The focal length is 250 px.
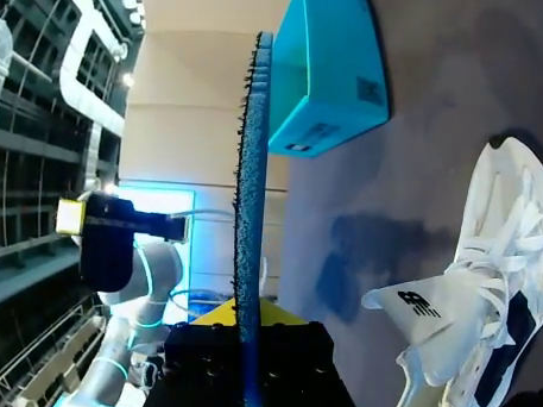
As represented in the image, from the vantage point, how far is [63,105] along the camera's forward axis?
3.510m

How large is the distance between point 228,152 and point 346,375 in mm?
1812

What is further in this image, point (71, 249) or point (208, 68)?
point (71, 249)

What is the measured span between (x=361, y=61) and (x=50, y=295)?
658.6 centimetres

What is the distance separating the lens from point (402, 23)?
0.924ft

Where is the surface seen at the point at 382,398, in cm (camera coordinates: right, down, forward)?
(17.8, 29.3, 26.9)

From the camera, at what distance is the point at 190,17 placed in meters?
1.667

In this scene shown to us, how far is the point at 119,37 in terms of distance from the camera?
14.507 feet

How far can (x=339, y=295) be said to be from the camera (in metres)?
0.473

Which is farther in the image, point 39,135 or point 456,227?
point 39,135

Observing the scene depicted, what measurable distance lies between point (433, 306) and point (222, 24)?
244.2 cm

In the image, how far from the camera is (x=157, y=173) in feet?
6.074

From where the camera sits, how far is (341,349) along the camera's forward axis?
16.56 inches

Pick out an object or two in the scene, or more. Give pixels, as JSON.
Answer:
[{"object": "shoe", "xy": [477, 295]}, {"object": "insole", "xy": [252, 188]}]

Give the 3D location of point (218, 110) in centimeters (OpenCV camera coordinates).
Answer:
(-42.7, -76.8, 192.0)

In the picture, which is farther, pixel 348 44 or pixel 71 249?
pixel 71 249

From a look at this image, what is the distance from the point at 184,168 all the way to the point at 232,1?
4.868ft

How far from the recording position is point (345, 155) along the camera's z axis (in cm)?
50.1
